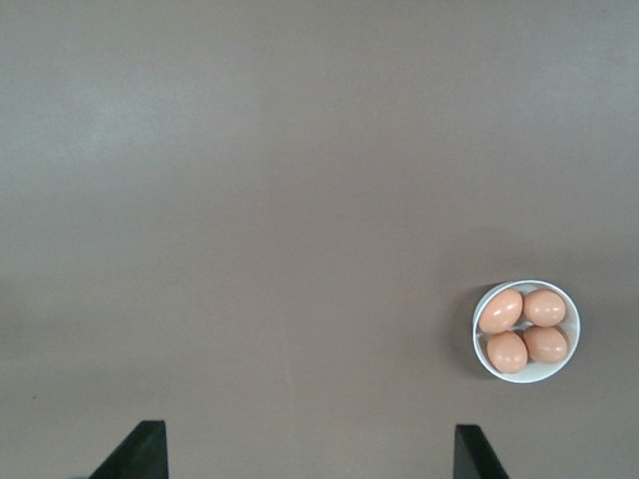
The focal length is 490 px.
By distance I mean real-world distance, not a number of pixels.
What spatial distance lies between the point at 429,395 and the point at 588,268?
24.2cm

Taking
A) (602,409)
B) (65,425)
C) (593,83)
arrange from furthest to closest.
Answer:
(65,425) > (602,409) > (593,83)

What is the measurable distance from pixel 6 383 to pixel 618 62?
804 mm

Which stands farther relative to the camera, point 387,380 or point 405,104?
point 387,380

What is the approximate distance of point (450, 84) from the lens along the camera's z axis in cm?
53.4

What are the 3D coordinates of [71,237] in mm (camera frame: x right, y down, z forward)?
(-286, -2, 581)

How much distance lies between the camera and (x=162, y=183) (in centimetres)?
56.6

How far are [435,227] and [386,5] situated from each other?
0.246 meters

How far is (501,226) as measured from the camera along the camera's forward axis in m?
0.553

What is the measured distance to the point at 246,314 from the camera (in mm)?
583

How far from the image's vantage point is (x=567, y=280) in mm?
557

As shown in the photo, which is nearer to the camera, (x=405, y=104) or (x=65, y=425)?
(x=405, y=104)

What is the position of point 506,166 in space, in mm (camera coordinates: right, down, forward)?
(211, -82, 543)

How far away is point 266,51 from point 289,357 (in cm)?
35.0

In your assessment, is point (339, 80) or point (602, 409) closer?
point (339, 80)

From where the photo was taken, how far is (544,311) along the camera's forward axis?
515 mm

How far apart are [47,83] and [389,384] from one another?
20.43 inches

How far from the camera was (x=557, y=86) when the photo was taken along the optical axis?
0.528 m

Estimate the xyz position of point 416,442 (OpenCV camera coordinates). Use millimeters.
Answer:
(121, 253, 595)

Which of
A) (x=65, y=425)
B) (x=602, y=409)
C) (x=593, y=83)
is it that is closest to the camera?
(x=593, y=83)

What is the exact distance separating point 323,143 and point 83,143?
0.886ft

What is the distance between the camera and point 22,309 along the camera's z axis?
0.597m

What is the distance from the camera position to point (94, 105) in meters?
0.558
